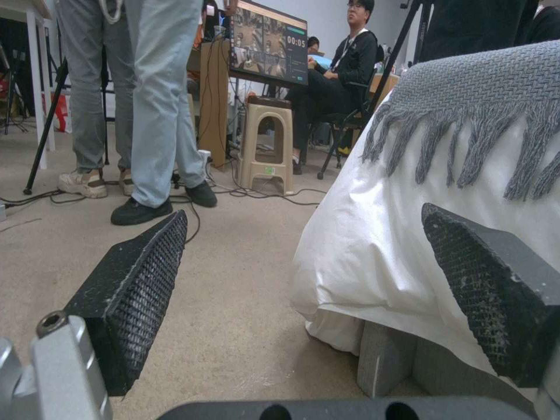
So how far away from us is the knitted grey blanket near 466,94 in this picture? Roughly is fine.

about 42 centimeters

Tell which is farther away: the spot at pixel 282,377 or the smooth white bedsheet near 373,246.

the spot at pixel 282,377

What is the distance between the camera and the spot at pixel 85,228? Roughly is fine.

about 104 centimeters

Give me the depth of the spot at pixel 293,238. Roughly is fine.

about 124 centimeters

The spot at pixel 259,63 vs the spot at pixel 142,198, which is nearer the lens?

the spot at pixel 142,198

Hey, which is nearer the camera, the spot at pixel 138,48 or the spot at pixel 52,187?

the spot at pixel 138,48

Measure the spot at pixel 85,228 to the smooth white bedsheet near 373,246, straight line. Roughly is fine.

about 104 centimeters

